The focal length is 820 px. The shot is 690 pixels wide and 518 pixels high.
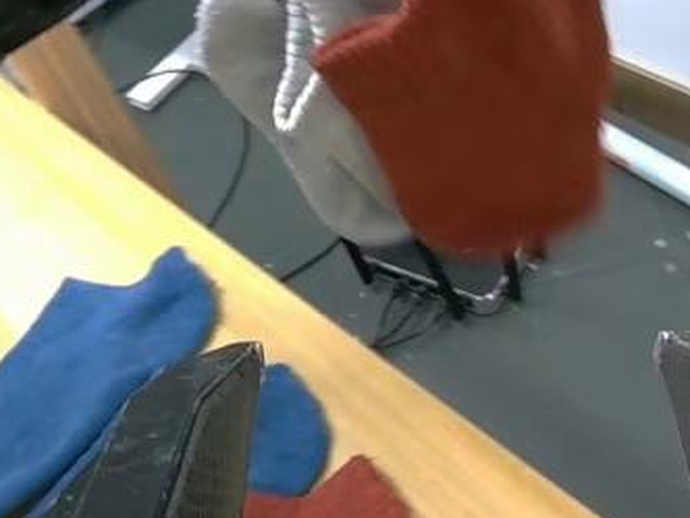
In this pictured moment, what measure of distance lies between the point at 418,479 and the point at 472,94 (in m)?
0.151

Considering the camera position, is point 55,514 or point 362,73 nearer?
point 55,514

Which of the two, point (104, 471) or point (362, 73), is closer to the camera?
point (104, 471)

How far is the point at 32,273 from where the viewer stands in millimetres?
448

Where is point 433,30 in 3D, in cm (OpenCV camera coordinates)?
(2.5, -6.5, 23.0)

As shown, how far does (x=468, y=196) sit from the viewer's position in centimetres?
27.3

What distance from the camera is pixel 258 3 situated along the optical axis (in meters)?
0.274

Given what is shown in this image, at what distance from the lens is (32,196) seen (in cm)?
48.9

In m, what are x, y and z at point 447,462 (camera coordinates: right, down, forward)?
(0.040, 0.079, 0.314)

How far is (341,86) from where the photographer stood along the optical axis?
25.1 centimetres

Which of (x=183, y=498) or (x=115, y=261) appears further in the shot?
(x=115, y=261)

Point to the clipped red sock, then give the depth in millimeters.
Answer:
[485,94], 244 millimeters

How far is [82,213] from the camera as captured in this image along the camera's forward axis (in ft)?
1.531

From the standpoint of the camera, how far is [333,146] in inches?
11.07

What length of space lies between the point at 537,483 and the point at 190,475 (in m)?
0.251

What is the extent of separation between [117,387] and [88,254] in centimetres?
10.2

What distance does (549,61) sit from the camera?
0.769ft

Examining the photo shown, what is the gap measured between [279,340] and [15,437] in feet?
0.417
